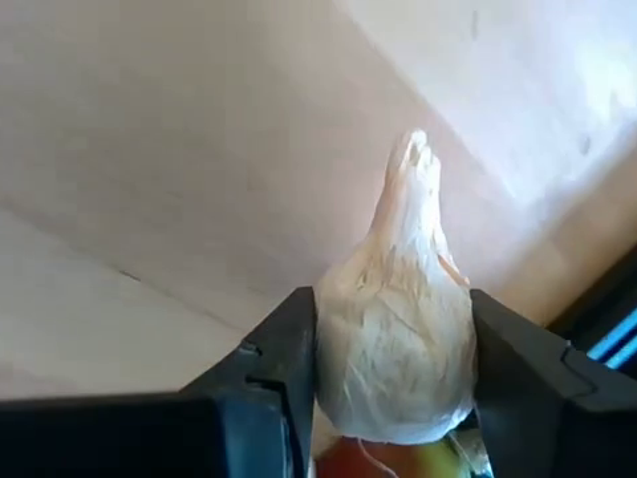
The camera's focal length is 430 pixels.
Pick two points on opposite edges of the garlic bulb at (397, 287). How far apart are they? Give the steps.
Actual span: about 3.3 cm
Endpoints: (316, 287), (467, 287)
Span in the image = 467 - 316 = 151 px
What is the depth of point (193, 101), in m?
0.116
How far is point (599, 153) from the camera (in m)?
0.154
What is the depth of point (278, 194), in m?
0.133
